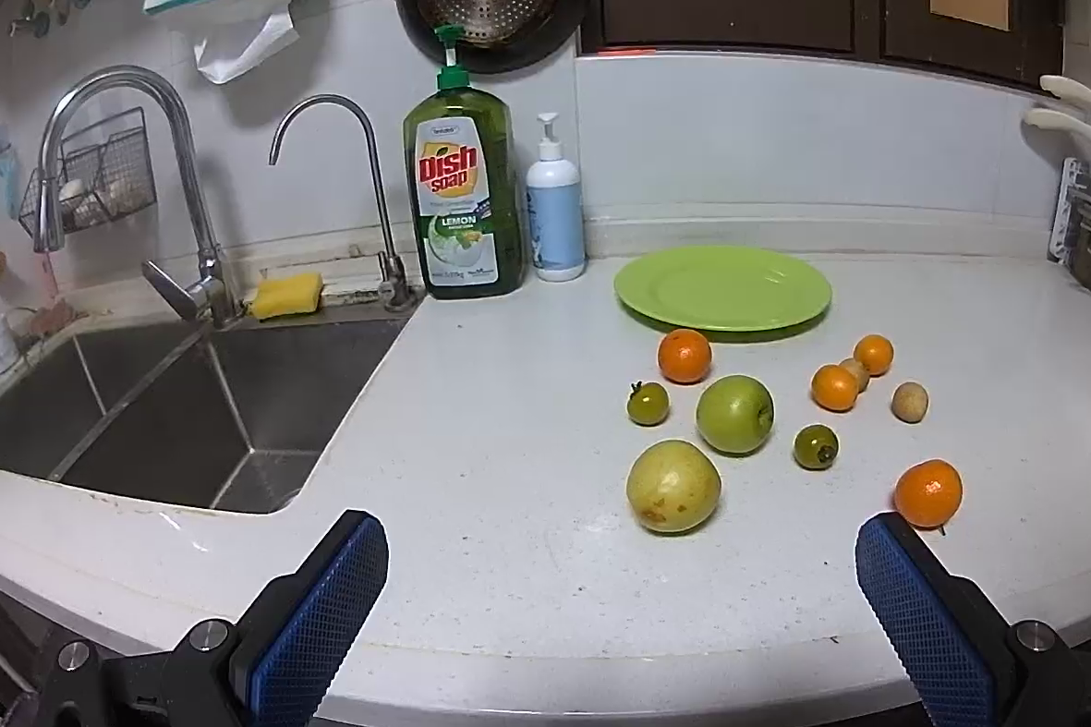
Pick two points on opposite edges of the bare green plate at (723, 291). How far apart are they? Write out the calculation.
Real span ≈ 21.7 cm
Edge pixels: (614, 292), (831, 292)
Span in the image = 831 − 614 = 217 px
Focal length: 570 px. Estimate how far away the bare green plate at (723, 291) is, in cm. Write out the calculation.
Distance from the camera = focal length × real span / span in the image = 570 × 21.7 / 217 = 57.0 cm
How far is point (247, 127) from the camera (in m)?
0.602
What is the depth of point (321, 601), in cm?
7.7
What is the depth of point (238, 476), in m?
0.645
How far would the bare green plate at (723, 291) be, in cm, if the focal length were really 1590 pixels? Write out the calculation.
Distance from the camera = focal length × real span / span in the image = 1590 × 21.7 / 217 = 159.0 cm
